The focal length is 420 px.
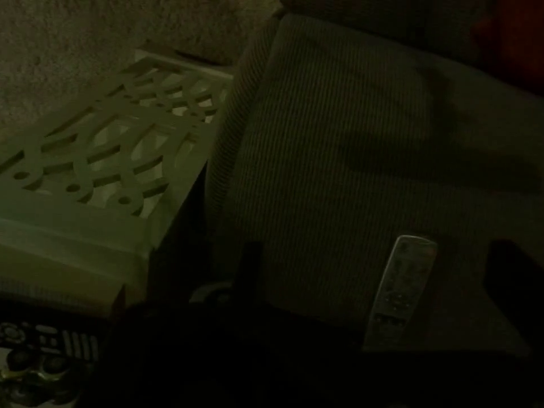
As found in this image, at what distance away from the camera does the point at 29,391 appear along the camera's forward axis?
0.475m

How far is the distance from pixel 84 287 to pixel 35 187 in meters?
0.150

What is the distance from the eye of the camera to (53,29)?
3.410ft

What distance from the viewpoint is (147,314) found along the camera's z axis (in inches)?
4.18

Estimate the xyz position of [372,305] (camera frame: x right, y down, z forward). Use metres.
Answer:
(0.111, 0.112, 0.452)

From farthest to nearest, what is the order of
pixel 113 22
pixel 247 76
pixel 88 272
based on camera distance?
pixel 113 22
pixel 247 76
pixel 88 272

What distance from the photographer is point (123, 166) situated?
1.838ft

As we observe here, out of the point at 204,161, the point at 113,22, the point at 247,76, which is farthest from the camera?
the point at 113,22

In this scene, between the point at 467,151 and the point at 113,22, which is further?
the point at 113,22

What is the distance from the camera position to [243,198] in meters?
0.466

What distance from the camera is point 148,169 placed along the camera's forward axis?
0.573m

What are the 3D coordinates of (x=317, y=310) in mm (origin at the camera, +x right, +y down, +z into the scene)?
(54, 127, 488)

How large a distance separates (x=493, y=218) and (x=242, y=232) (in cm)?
27.0

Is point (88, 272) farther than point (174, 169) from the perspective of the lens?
No

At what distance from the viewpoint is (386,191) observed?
430mm

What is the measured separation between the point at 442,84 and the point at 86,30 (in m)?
0.892

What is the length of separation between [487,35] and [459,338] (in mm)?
408

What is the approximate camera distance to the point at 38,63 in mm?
1086

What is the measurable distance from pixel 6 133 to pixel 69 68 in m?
0.291

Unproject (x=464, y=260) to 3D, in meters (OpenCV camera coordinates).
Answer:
(0.202, 0.060, 0.424)

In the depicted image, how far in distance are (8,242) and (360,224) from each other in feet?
1.139

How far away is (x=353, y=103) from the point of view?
0.458 meters
